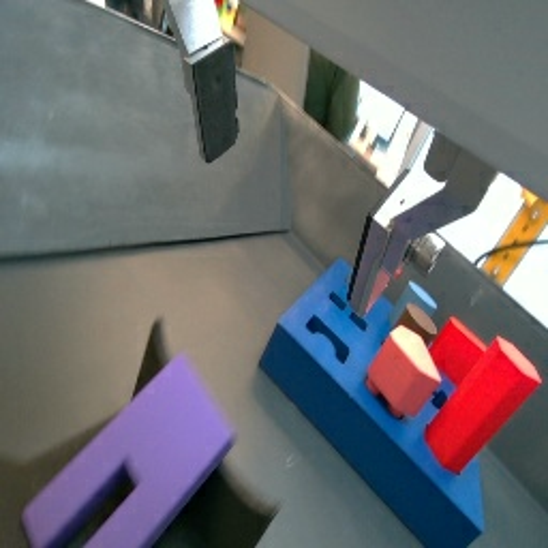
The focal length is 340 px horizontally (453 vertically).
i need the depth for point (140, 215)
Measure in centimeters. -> 39.4 cm.
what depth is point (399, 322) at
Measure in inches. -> 15.5 in.
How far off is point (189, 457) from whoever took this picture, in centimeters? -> 18.4 cm.
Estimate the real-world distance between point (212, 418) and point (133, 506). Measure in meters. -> 0.052 m.
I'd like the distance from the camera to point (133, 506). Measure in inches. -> 6.8 in.
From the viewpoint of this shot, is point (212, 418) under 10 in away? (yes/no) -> Yes.
